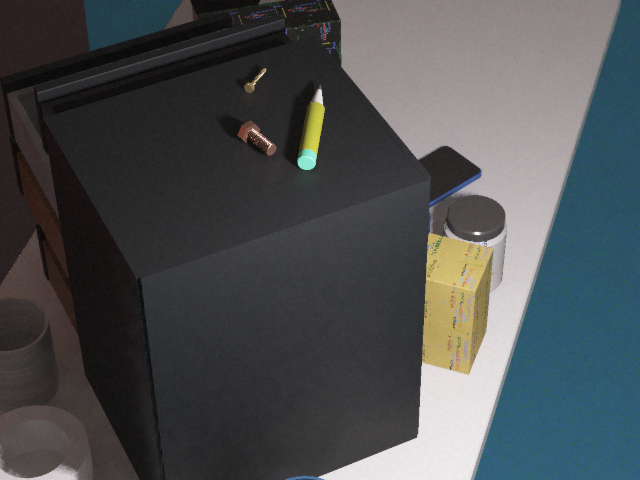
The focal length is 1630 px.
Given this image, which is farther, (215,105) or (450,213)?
(450,213)

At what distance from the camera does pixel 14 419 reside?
1.685 m

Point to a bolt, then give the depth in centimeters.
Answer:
(256, 138), 149.5 centimeters

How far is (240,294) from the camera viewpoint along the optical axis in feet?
4.770

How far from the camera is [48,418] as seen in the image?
1.686 metres

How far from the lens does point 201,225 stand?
1431mm

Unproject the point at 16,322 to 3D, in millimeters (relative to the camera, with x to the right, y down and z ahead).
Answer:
(-329, 89, 1770)

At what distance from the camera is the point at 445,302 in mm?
1723

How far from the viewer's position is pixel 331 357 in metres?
1.571

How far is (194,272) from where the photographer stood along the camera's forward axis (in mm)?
1409

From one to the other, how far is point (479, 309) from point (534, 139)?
0.395 m

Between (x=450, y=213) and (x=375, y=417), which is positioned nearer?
(x=375, y=417)

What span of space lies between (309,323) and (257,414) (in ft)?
0.379

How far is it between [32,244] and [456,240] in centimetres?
52.5

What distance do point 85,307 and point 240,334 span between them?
23.5 cm

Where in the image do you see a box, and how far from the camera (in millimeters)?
(455, 302), 1717 millimeters

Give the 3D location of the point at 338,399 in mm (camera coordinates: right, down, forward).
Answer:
(18, 158, 1618)

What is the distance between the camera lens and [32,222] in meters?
2.617

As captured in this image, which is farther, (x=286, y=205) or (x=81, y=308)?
(x=81, y=308)
